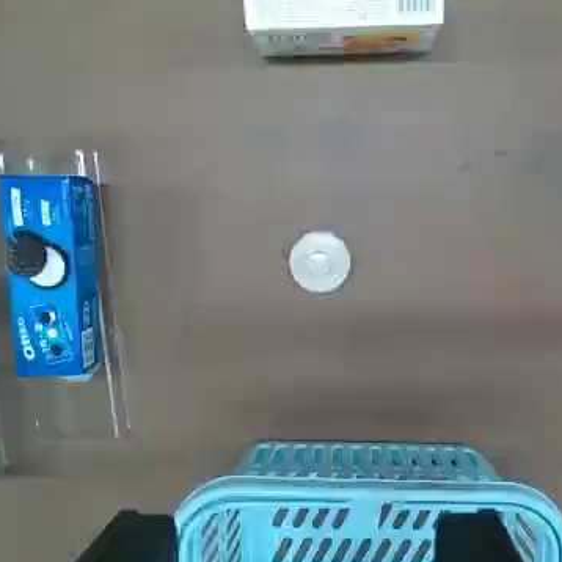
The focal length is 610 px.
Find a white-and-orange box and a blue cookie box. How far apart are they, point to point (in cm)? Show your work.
White-and-orange box: at (328, 14), depth: about 47.4 cm
Blue cookie box: at (55, 321), depth: about 53.2 cm
Offset across the image: about 34.1 cm
Depth offset = 53.2 - 47.4 = 5.8 cm
Distance = sqrt(offset across the image^2 + depth offset^2) = sqrt(34.1^2 + 5.8^2) = 34.6 cm
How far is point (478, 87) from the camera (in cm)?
57.4
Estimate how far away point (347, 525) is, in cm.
66.4
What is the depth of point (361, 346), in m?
0.624
